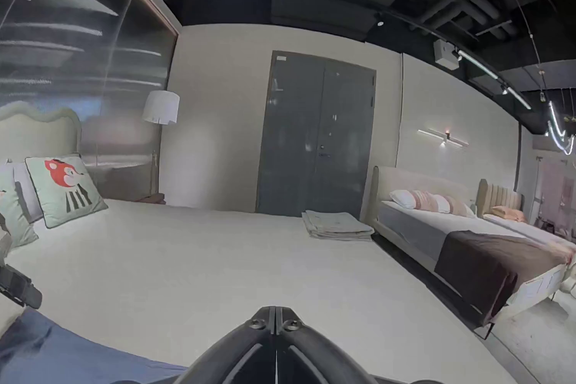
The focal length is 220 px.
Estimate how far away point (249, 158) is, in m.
2.671
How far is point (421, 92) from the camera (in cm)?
250.7
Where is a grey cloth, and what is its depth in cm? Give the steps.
Location: (323, 225)
Opposite edges: (304, 224), (371, 227)
Size in pixels = √((371 - 304)² + (227 - 224)²) = 67 px
Real size ≈ 31.8 cm
Distance from the camera = focal length × real size / size in pixels = 220 × 31.8 / 67 = 104.4 cm
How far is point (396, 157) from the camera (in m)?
2.748
